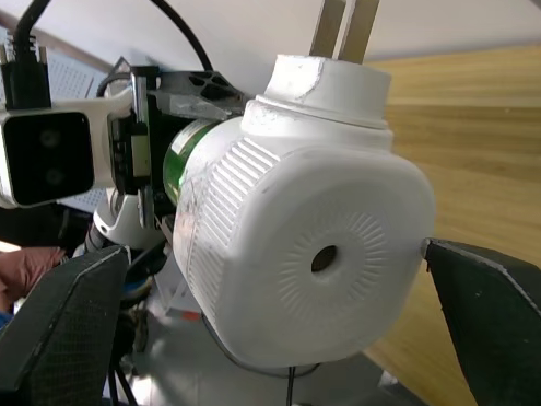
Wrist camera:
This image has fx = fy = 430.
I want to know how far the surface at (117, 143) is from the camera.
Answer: Roughly 194mm
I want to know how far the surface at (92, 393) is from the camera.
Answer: Roughly 77mm
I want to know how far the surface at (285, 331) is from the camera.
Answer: Roughly 106mm
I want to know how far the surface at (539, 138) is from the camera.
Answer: Roughly 322mm
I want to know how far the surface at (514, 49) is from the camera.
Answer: Roughly 363mm
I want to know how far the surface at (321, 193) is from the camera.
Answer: Roughly 89mm
